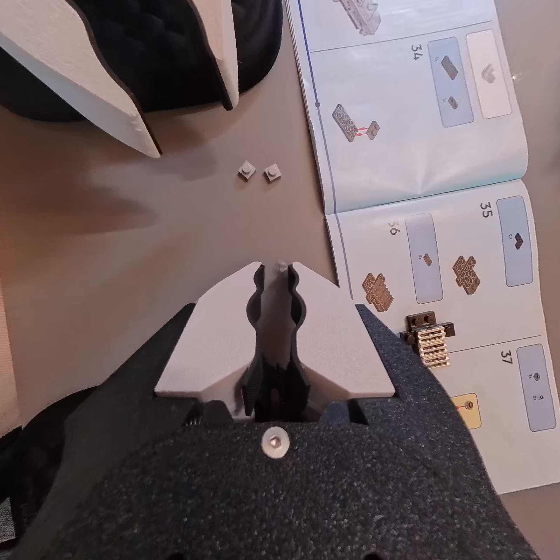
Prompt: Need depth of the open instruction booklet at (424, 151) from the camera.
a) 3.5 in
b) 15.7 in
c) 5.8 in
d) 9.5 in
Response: c

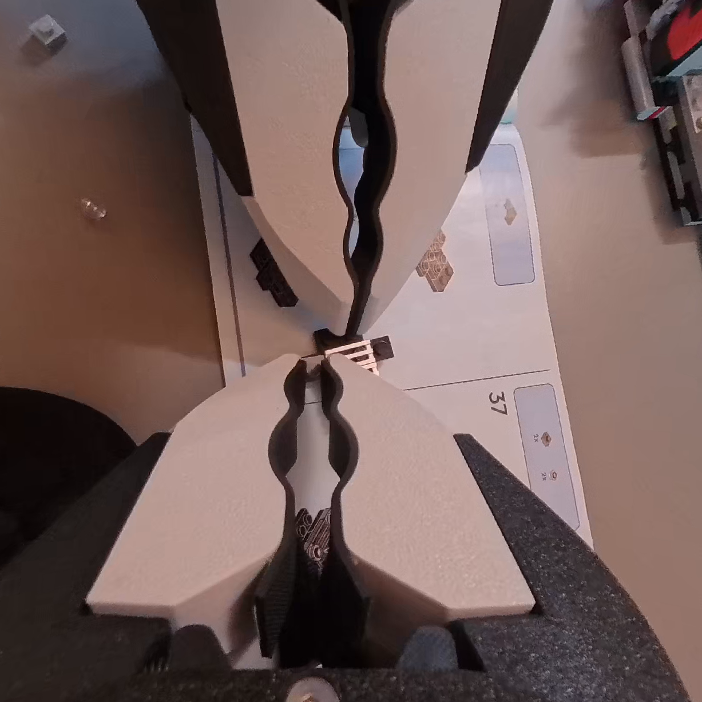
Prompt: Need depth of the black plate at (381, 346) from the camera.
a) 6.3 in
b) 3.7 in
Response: a

